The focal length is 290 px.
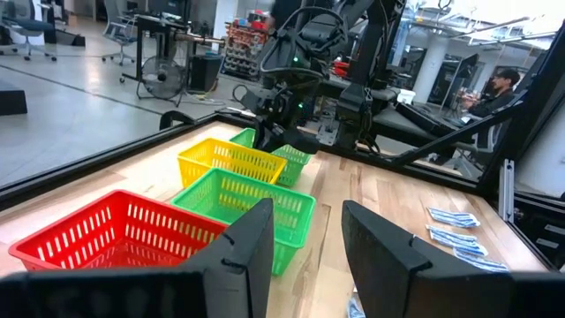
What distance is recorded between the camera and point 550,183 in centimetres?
64.8

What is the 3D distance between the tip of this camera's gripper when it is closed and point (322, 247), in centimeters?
31.4

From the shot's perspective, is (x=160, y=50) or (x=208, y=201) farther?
(x=160, y=50)

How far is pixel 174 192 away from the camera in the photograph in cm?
45.0

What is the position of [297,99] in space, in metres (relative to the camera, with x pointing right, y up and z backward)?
(0.022, 0.106, -0.487)

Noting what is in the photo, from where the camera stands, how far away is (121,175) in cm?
45.9

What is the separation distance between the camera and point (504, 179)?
25.66 inches

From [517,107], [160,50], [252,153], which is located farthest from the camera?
[160,50]

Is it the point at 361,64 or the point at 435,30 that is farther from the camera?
the point at 435,30

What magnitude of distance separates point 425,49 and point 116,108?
142.45 inches

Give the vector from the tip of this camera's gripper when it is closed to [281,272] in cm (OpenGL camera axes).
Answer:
(-1.5, -11.1, -22.6)

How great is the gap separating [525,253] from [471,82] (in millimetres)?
3631

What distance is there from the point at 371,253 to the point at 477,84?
4151mm

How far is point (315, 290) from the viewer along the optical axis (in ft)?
1.085

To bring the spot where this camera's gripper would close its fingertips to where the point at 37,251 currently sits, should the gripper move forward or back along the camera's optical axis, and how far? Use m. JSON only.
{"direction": "forward", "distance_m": 0.129}

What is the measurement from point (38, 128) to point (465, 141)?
2.685m

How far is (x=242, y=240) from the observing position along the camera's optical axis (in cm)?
7.2

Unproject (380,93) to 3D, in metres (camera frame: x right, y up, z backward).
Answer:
(0.355, 0.253, -1.055)

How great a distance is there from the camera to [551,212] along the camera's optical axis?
0.664 meters

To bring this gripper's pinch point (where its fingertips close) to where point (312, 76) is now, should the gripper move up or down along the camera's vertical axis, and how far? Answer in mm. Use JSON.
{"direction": "up", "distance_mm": 154}

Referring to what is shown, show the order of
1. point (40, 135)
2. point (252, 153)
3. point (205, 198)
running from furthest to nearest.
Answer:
point (40, 135) > point (252, 153) > point (205, 198)

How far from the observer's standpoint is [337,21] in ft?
1.549

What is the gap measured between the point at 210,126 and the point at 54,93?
2.932 m

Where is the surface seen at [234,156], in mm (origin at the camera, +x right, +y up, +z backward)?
(-92, 9, -522)

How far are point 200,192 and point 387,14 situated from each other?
0.551 metres

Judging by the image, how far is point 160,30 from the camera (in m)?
3.154

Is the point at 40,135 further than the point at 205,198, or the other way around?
the point at 40,135
